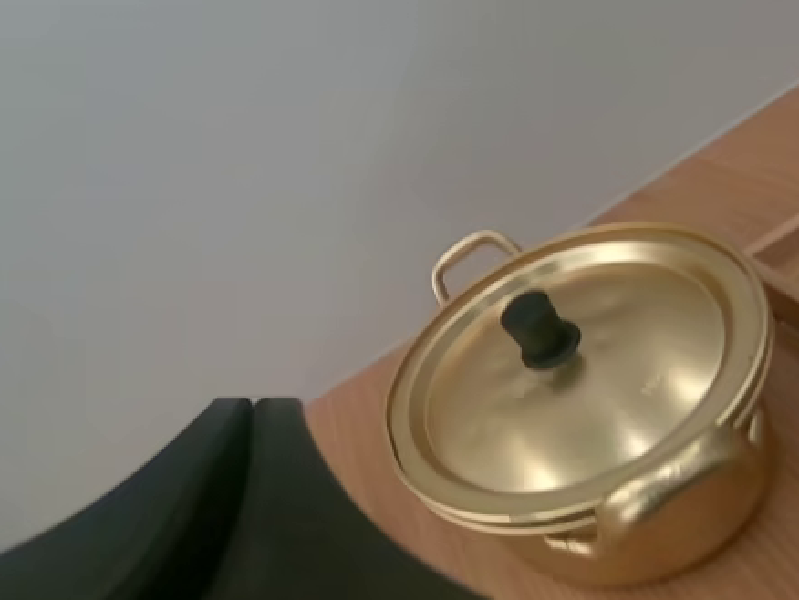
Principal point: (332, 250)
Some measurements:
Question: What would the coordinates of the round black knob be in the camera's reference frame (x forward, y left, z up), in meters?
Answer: (0.294, -0.089, -0.037)

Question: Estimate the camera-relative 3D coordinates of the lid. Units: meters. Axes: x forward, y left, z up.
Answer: (0.286, -0.115, -0.037)

